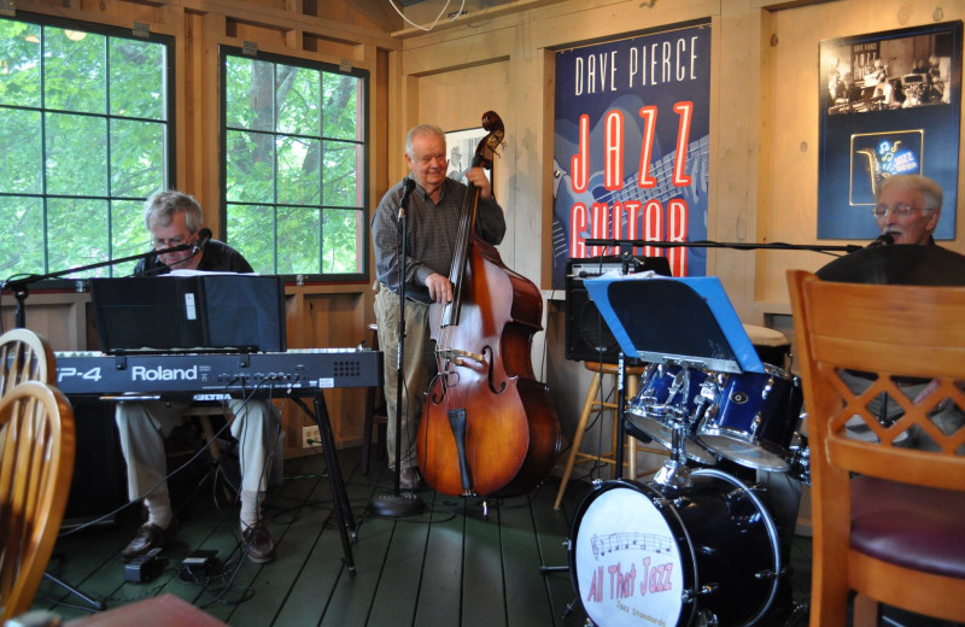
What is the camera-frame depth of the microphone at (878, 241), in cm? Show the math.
Edges: (866, 245), (894, 242)
Physical size parallel to the image plane: about 8.6 cm
Apparent size = sqrt((894 - 866)^2 + (245 - 242)^2) = 28 px
Focal length: about 840 px
Distance from the camera = focal length * physical size / apparent size = 840 * 8.6 / 28 = 258.0 cm
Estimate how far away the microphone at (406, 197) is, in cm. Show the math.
Edges: (410, 176), (403, 220)
Physical size parallel to the image plane: about 17.7 cm
Apparent size = sqrt((410 - 403)^2 + (220 - 176)^2) = 45 px
Distance from the camera = focal length * physical size / apparent size = 840 * 17.7 / 45 = 330.4 cm
